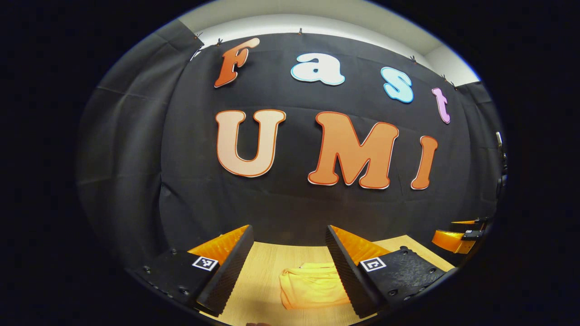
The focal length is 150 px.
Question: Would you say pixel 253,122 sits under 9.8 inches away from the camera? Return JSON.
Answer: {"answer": false}

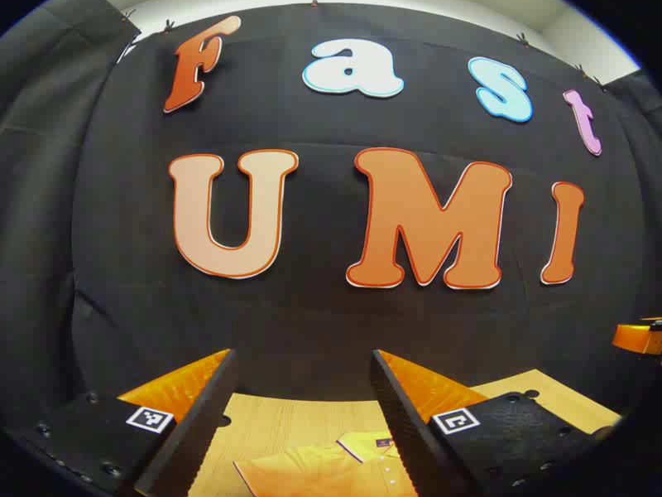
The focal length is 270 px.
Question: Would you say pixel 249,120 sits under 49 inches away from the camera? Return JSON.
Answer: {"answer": true}

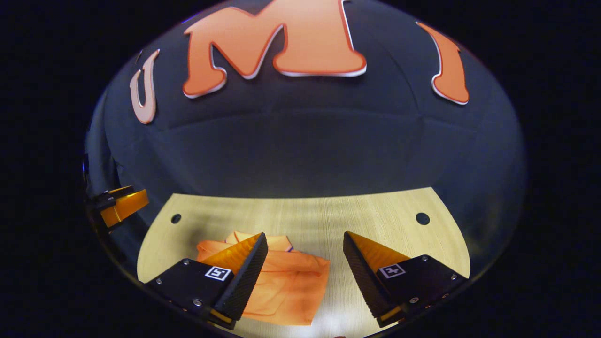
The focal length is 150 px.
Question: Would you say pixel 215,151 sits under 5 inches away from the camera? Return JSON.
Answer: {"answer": false}

